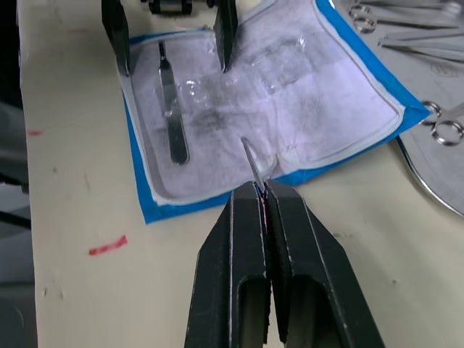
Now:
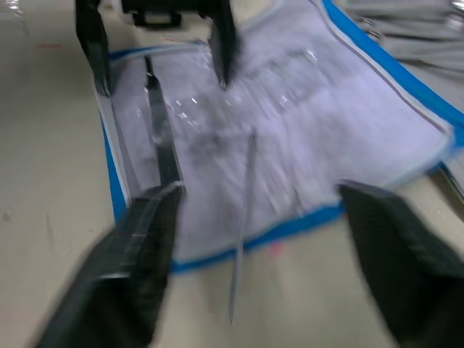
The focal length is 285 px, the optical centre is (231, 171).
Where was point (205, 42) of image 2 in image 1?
[211, 29]
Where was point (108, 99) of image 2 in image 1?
[128, 79]
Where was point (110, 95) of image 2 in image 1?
[130, 75]
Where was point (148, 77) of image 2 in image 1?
[161, 60]
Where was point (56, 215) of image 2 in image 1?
[90, 169]
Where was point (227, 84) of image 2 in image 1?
[227, 68]
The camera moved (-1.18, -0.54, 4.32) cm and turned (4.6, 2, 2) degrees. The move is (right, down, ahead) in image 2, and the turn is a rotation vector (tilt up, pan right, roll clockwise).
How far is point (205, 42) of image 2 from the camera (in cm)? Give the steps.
Same point in image 1: (211, 29)
Lens distortion: small
Corrected for the turn = (211, 29) rotated by (-4.6, -2, -2) degrees = (197, 57)
Disparity in y = 57 - 42 = 15 px
Pixels from centre = 57 - 171 = -114 px
Depth = (focal length * move down - pixels from centre * move ahead) / disparity = (285 * (-0.54) - (-114) * 4.32) / 15 = (-153.9 - (-492.48)) / 15 = 338.58 / 15 = 22.6 cm
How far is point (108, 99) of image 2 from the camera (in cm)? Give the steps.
Same point in image 1: (128, 79)
Lens distortion: small
Corrected for the turn = (128, 79) rotated by (-4.6, -2, -2) degrees = (116, 106)
Disparity in x = 116 - 108 = 8 px, too small to triangulate
Depth ≈ 18.5 cm
